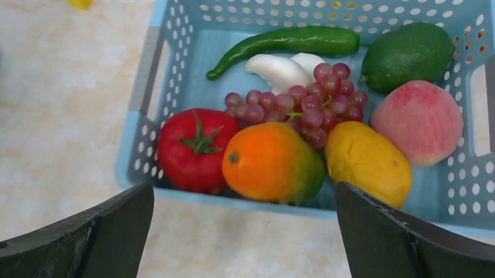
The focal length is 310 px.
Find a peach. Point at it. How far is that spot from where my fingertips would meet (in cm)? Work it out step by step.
Where the fingertips would meet: at (243, 188), depth: about 14.9 cm
Peach: at (420, 121), depth: about 24.7 cm
Ahead = object depth - fingertip depth = 24.7 - 14.9 = 9.8 cm
Right of the fingertips: about 14.2 cm
Down from the fingertips: about -4.1 cm
Distance = sqrt(ahead^2 + right^2 + down^2) = sqrt(9.8^2 + 14.2^2 + (-4.1)^2) = 17.7 cm
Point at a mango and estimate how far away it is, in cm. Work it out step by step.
Position in the image: (368, 162)
Opposite edges: (326, 143), (412, 179)
Size in the image = sqrt((412 - 326)^2 + (179 - 143)^2) = 93 px
Actual size: about 7.3 cm
Depth = focal length * actual size / size in the image = 310 * 7.3 / 93 = 24.3 cm
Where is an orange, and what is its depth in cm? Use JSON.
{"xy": [269, 162], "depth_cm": 20.7}
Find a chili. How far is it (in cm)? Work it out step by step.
Position in the image: (291, 41)
Opposite edges: (221, 58), (357, 34)
Size in the image = sqrt((357 - 221)^2 + (58 - 34)^2) = 138 px
Actual size: about 14.4 cm
Depth = focal length * actual size / size in the image = 310 * 14.4 / 138 = 32.3 cm
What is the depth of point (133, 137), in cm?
23.9
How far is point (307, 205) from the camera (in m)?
0.30
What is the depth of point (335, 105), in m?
0.27
